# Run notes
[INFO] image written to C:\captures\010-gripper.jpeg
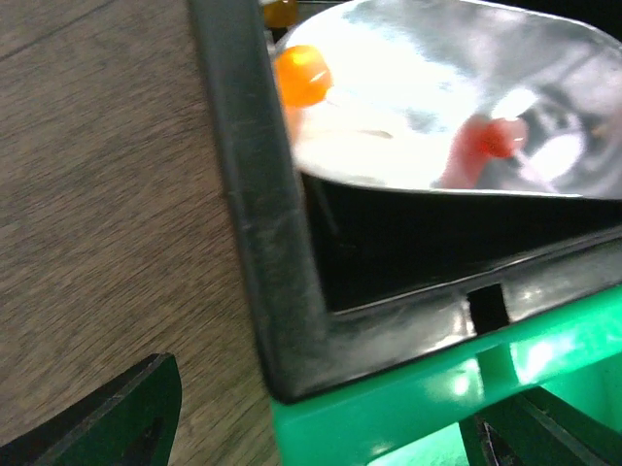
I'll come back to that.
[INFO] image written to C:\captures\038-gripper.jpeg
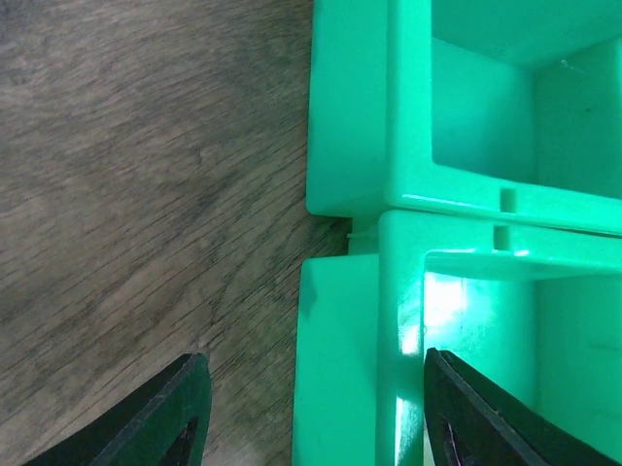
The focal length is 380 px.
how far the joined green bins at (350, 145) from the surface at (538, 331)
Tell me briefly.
Just about 168 millimeters.
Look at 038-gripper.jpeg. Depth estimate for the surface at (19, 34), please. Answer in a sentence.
That's 126 millimeters.
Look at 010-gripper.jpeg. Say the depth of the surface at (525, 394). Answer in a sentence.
I'd say 65 millimeters.
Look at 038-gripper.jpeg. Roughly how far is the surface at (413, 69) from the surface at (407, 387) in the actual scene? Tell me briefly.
Close to 73 millimeters.
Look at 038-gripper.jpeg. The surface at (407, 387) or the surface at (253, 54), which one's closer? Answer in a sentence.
I'd say the surface at (407, 387).
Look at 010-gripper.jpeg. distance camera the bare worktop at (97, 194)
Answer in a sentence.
The bare worktop at (97, 194) sits about 115 millimeters away.
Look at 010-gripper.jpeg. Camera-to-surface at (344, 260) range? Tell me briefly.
131 millimeters from the camera.
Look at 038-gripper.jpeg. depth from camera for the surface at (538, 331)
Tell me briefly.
Roughly 211 millimeters.
